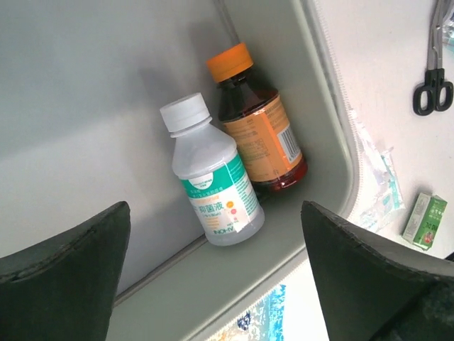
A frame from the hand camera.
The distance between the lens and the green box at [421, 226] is 34.5 cm.
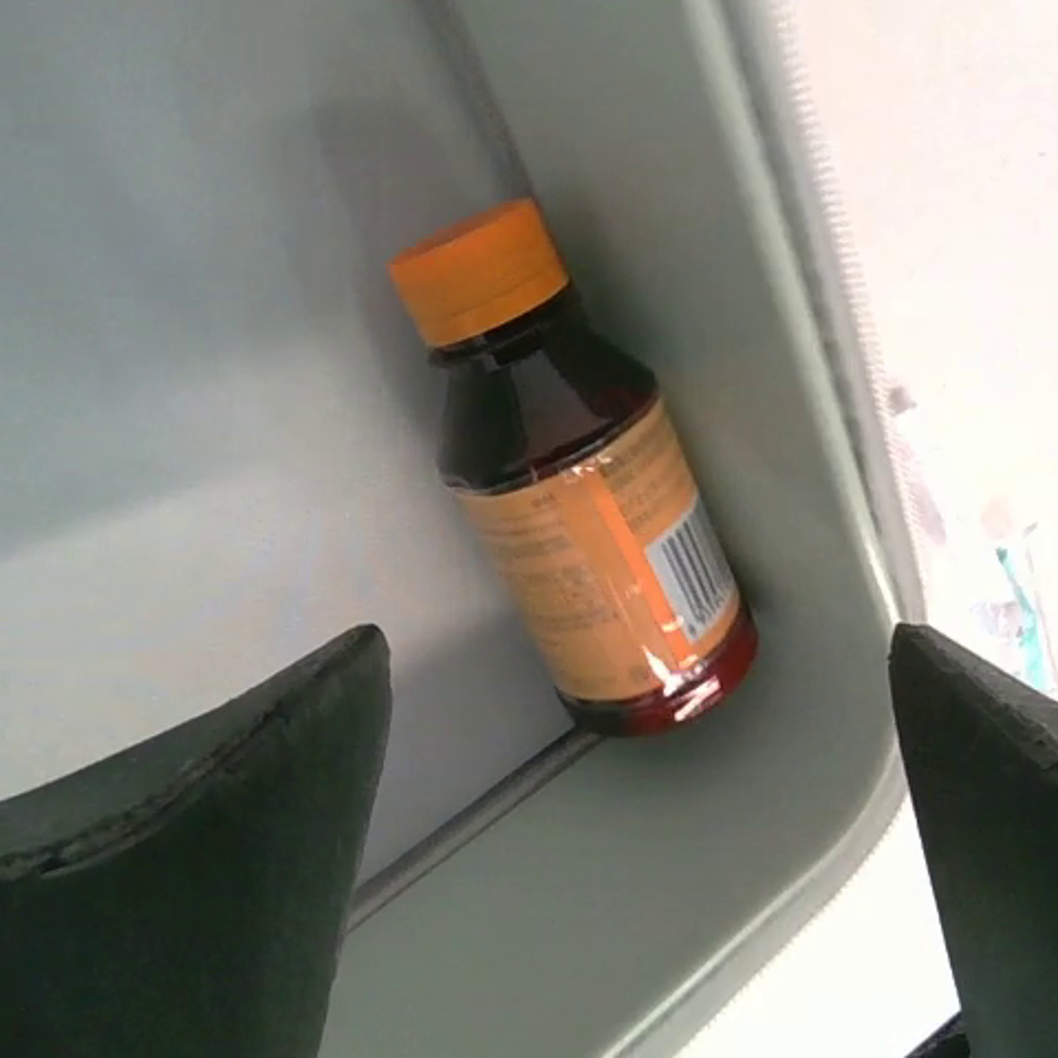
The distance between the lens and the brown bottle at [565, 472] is 16.4 cm.
